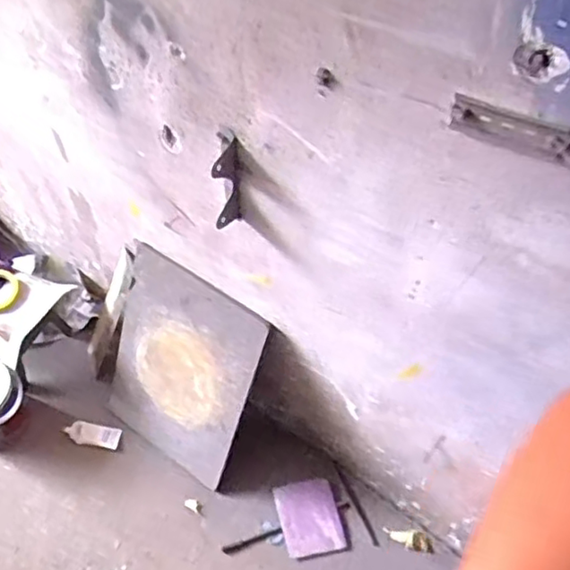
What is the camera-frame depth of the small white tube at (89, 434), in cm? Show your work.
Opposite edges: (63, 430), (121, 441)
Real size across the line of sight ~ 13.0 cm
Size in pixels = sqrt((121 - 63)**2 + (441 - 430)**2) = 59 px
Focal length ~ 640 px
Depth = focal length * real size / size in pixels = 640 * 13.0 / 59 = 141.0 cm
